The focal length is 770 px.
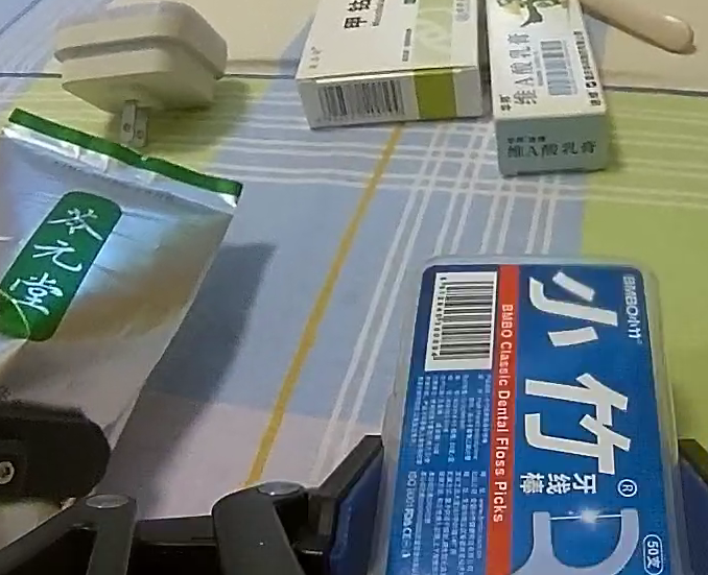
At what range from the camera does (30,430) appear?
0.503 ft

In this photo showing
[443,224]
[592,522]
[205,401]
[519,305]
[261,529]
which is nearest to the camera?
[261,529]

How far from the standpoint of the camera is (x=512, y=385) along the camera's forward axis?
0.13m

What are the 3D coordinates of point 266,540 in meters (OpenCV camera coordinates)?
(-0.011, 0.029, 0.089)

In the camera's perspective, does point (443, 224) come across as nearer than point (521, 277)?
No

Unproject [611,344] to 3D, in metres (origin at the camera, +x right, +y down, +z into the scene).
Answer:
(0.046, 0.010, 0.134)

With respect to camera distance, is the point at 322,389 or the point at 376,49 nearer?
the point at 322,389

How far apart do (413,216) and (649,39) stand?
0.489ft

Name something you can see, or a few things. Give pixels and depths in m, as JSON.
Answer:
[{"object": "pale spoon", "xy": [616, 6], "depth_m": 0.325}]

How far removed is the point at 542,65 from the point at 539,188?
1.85 inches

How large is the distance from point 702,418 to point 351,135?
174 mm

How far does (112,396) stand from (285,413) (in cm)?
4.9

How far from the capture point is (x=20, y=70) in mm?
400

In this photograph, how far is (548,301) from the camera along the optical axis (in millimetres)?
143

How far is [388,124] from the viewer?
0.30 meters

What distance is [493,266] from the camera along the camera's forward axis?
15.2cm

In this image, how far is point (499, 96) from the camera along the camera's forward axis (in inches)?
10.24

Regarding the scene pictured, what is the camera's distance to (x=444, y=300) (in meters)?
0.15
